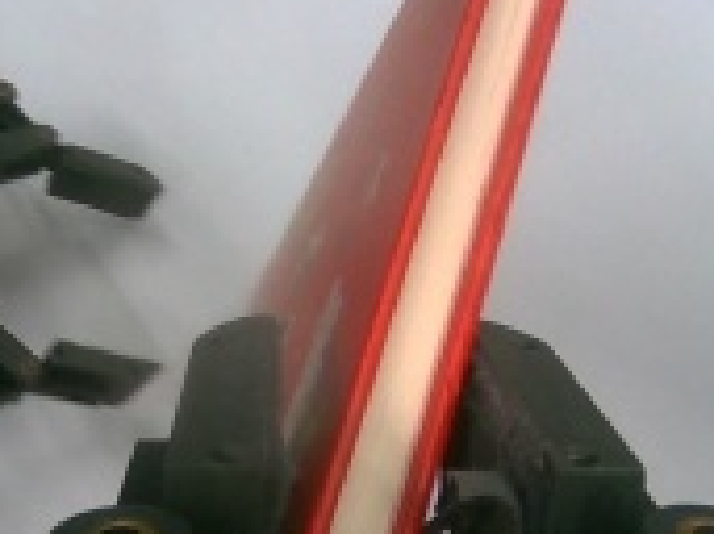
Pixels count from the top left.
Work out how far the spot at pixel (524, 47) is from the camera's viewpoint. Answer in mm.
103
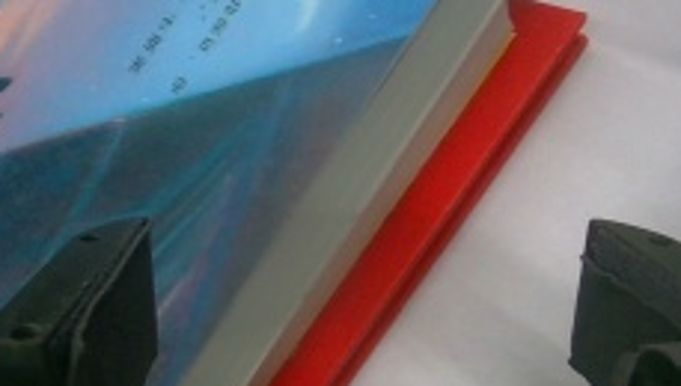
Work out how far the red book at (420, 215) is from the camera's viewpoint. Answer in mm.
151
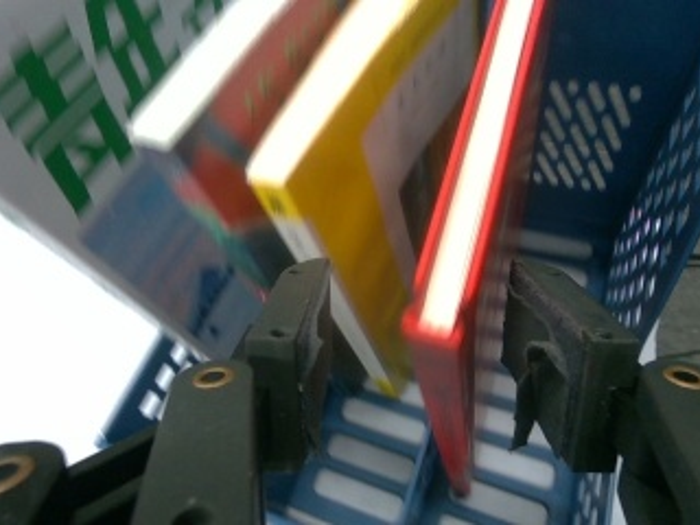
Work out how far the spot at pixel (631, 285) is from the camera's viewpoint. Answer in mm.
248
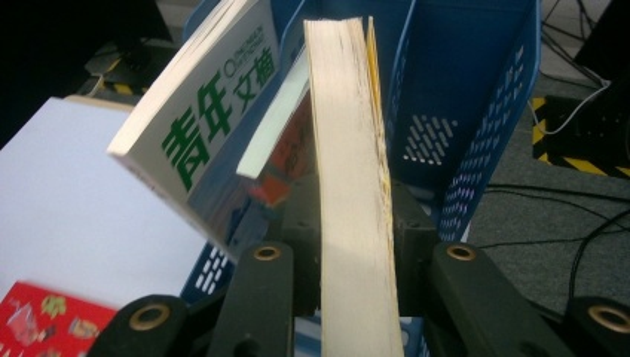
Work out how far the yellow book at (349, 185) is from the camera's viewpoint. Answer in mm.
85
